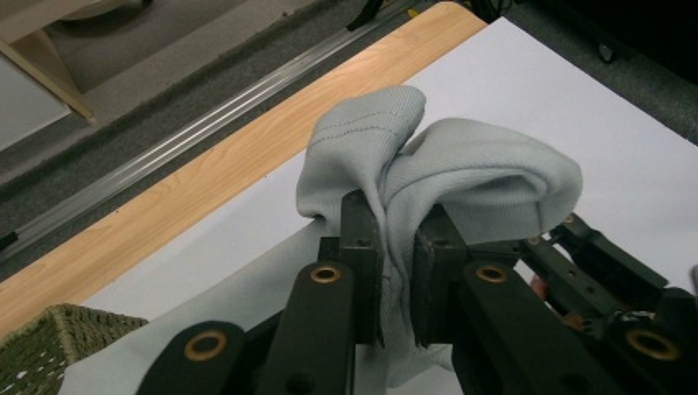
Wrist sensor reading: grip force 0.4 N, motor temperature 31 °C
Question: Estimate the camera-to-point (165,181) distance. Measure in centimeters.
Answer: 45.7 centimetres

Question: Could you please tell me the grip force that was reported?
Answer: 0.4 N

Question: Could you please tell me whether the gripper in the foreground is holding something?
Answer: Yes, the gripper is holding a piece of pale fabric.

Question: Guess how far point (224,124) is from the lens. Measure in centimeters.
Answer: 121.2 centimetres

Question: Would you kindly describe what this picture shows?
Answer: A black robotic gripper pinches a light grey-blue piece of fabric above a white-covered wooden table, with another dark gripper on the right and part of a woven basket at the lower left.

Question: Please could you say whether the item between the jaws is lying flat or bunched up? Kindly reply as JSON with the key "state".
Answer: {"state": "bunched up"}

